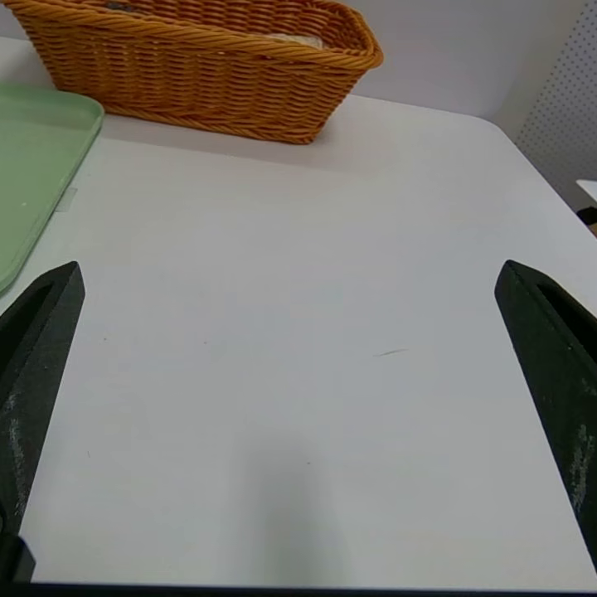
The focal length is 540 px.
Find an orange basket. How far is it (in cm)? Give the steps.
Position in the image: (203, 70)
Endpoints: (47, 72), (366, 72)
Size in pixels = 366 − 47 = 319 px
Physical size ≈ 26.0 cm
Distance from the camera = focal length × physical size / size in pixels = 540 × 26.0 / 319 = 44.0 cm
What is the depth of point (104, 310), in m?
0.260
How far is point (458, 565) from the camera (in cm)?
18.7
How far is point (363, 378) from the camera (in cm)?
25.4
